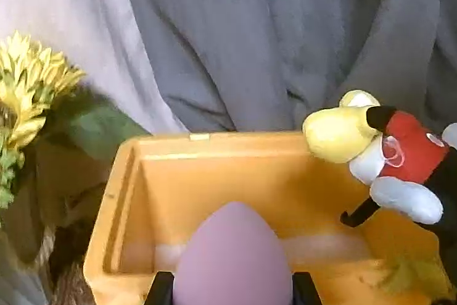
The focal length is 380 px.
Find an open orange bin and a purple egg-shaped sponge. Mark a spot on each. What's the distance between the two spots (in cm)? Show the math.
Open orange bin: pixel (267, 162), depth ≈ 38.4 cm
Purple egg-shaped sponge: pixel (232, 283), depth ≈ 10.4 cm
Difference in the image plane ≈ 6.2 cm
Depth difference = 38.4 - 10.4 = 28.0 cm
Distance = √(difference in the image plane² + depth difference²) = √(6.2² + 28.0²) = 28.7 cm
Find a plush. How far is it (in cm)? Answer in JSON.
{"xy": [428, 175], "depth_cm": 14.3}
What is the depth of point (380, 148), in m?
0.158
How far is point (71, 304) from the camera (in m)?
0.370
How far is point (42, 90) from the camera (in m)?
0.271
